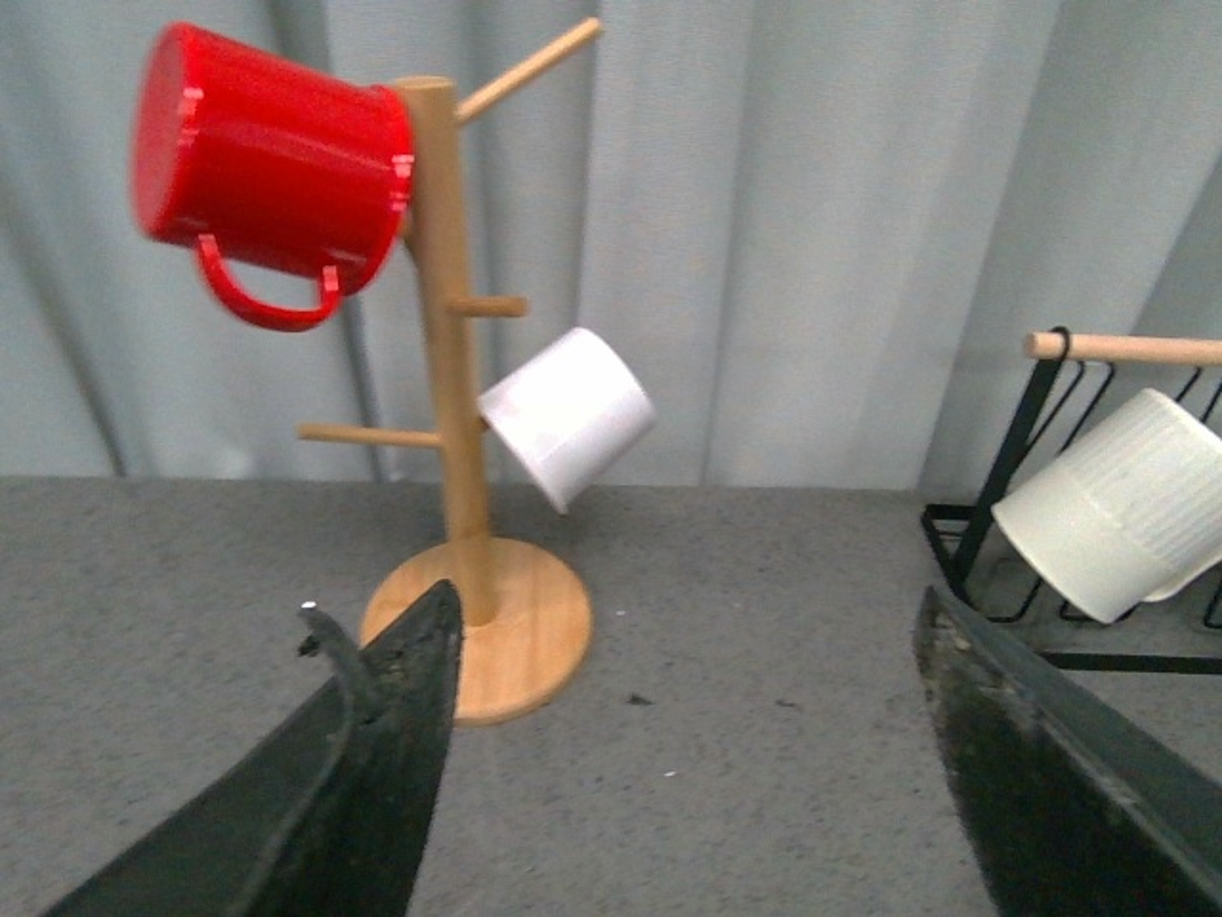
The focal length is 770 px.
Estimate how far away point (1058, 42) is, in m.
0.418
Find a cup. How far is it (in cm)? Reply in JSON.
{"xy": [569, 409], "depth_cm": 35.4}
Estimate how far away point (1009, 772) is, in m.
0.079
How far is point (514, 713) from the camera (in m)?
0.396
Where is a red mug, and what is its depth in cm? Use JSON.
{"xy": [270, 163], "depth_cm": 22.9}
